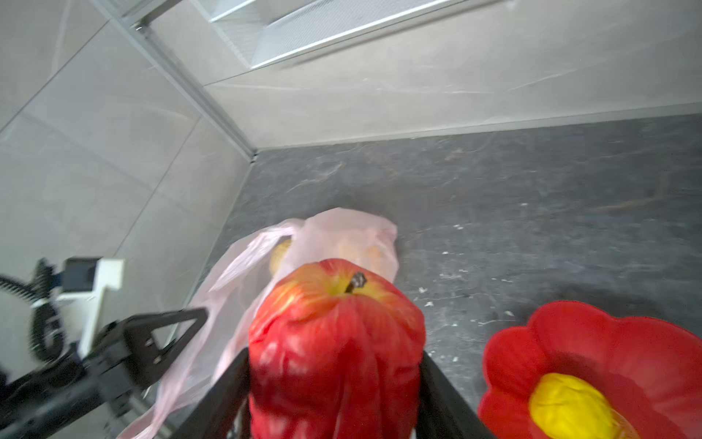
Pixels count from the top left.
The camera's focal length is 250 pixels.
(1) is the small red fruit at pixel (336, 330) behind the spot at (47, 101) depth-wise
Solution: no
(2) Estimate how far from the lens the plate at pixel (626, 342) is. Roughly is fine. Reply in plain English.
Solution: It's about 28 cm away.
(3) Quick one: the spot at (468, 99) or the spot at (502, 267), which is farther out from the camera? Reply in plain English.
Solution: That would be the spot at (468, 99).
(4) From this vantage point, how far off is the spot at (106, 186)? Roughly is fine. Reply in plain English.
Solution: It's 57 cm away.
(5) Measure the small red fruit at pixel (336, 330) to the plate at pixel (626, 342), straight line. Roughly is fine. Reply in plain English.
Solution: About 41 cm apart.
